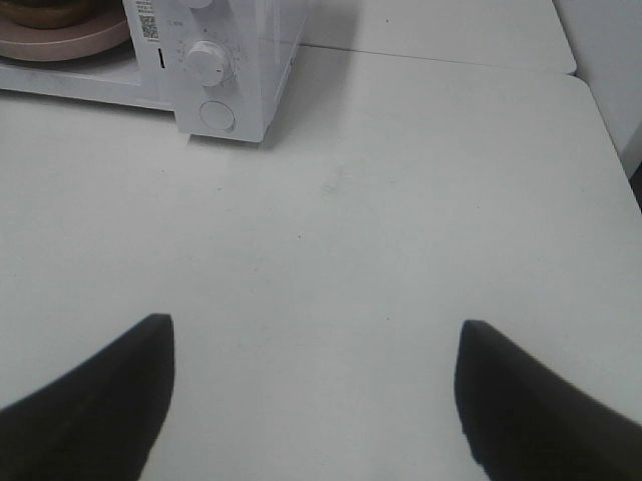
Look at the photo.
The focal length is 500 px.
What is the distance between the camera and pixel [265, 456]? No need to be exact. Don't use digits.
Thirty-three centimetres
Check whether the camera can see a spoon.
No
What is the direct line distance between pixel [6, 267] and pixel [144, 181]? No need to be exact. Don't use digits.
Fourteen centimetres
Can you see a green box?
No
